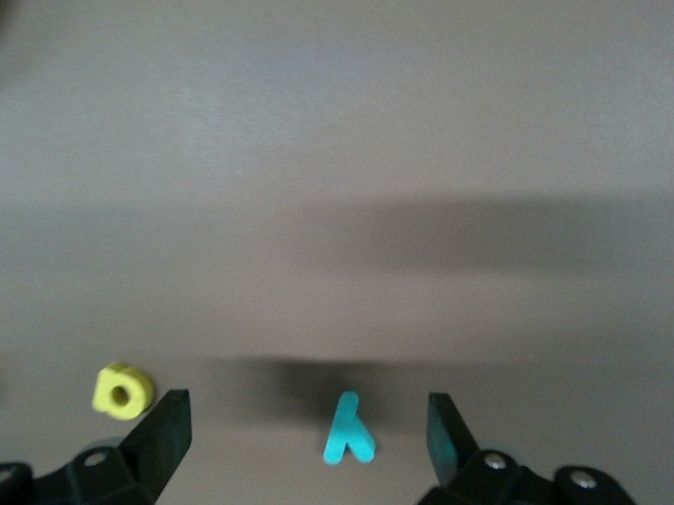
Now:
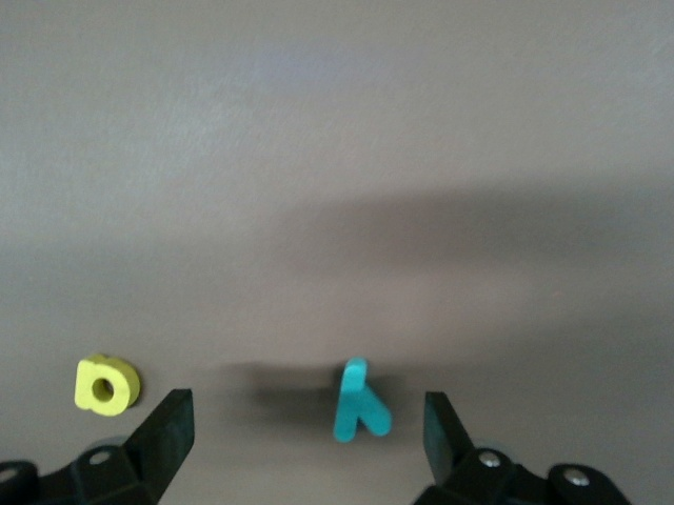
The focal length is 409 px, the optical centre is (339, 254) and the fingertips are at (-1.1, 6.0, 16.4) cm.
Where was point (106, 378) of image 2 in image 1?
[124, 386]
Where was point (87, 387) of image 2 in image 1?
[106, 393]
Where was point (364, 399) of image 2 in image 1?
[353, 427]
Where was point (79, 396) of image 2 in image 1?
[98, 400]
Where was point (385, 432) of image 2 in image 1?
[369, 460]
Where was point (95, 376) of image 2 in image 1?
[114, 383]
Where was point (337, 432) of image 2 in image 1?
[327, 455]
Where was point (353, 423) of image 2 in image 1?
[341, 448]
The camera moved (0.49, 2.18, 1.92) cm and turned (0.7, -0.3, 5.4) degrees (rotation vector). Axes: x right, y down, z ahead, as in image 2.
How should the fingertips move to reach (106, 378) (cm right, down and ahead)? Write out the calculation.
Match in image 1: (124, 386)
Lens distortion: small
With the camera's turn undone = (124, 386) rotated by (-0.7, 0.3, -5.4) degrees = (139, 411)
Shift in x = 139 - 106 = 33 px
Pixels from centre = 139 - 339 = -200 px
Depth = (focal length * move right - pixels from centre * move ahead) / shift = (409 * 0.49 - (-200) * 1.92) / 33 = (200.41 - (-384)) / 33 = 584.41 / 33 = 17.7 cm
Right of the camera = (x - centre x) * depth / focal length = (106 - 339) * 17.7 / 409 = -10.1 cm
Down from the camera = (y - centre y) * depth / focal length = (378 - 254) * 17.7 / 409 = 5.4 cm
From the fingertips = (right, down, depth) - fingertips = (-10.1, 5.4, 17.7) - (-1.1, 6.0, 16.4) = (-9.0, -0.6, 1.3) cm
If I closed now, would that point be between the fingertips? no
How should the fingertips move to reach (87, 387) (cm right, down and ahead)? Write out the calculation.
Match in image 1: (106, 393)
Lens distortion: small
With the camera's turn undone = (106, 393) rotated by (-0.7, 0.3, -5.4) degrees = (122, 419)
Shift in x = 122 - 87 = 35 px
Pixels from centre = 122 - 339 = -217 px
Depth = (focal length * move right - pixels from centre * move ahead) / shift = (409 * 0.49 - (-217) * 1.92) / 35 = (200.41 - (-416.64)) / 35 = 617.05 / 35 = 17.6 cm
Right of the camera ≈ -11.0 cm
Down from the camera ≈ 5.8 cm
From the fingertips = (right, down, depth) - fingertips = (-11.0, 5.8, 17.6) - (-1.1, 6.0, 16.4) = (-9.9, -0.2, 1.2) cm
If I closed now, would that point be between the fingertips? no
